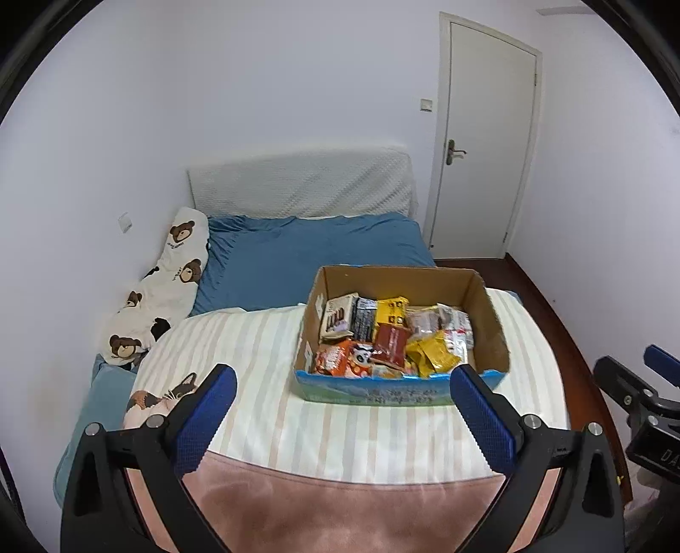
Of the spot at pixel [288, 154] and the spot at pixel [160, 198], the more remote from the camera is the spot at pixel [288, 154].
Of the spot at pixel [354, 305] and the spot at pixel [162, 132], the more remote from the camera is the spot at pixel [162, 132].
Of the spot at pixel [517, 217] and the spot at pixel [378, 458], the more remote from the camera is the spot at pixel [517, 217].
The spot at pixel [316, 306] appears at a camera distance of 48.3 cm.
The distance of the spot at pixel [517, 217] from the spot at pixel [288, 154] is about 176.7 cm.
